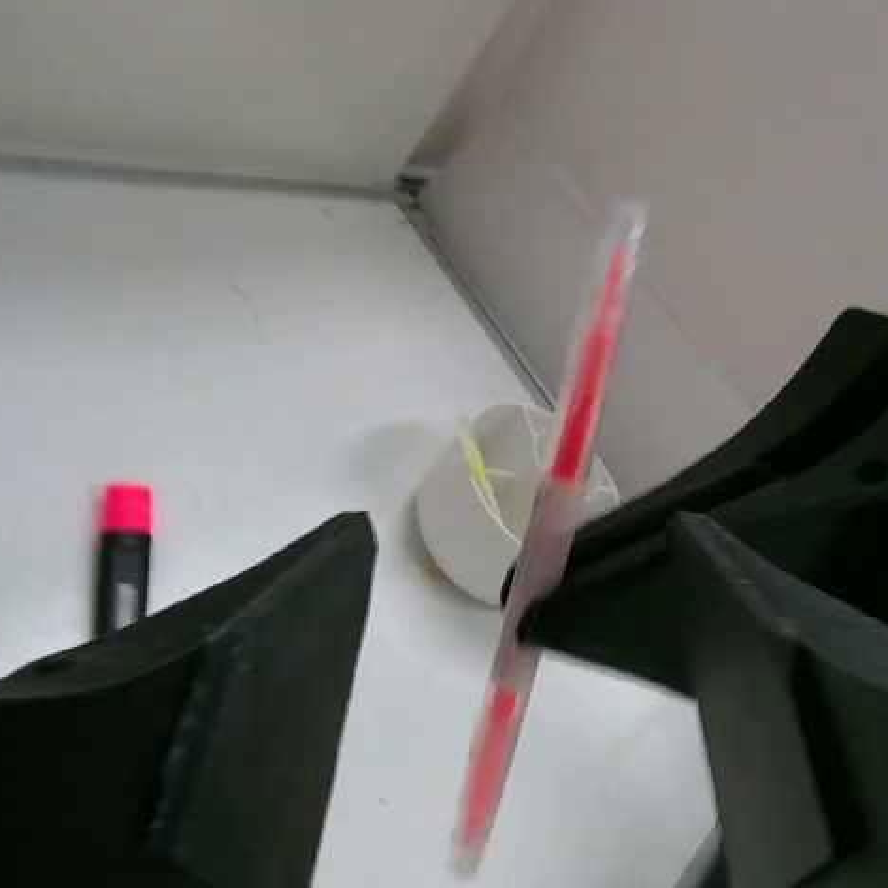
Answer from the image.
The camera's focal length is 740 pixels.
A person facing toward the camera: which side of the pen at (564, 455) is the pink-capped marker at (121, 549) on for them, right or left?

Right.

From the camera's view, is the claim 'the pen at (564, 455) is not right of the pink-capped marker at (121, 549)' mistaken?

Yes.

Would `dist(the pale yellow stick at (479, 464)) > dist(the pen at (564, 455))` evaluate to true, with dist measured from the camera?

Yes.

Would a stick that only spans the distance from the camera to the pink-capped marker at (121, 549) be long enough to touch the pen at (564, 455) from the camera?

Yes.

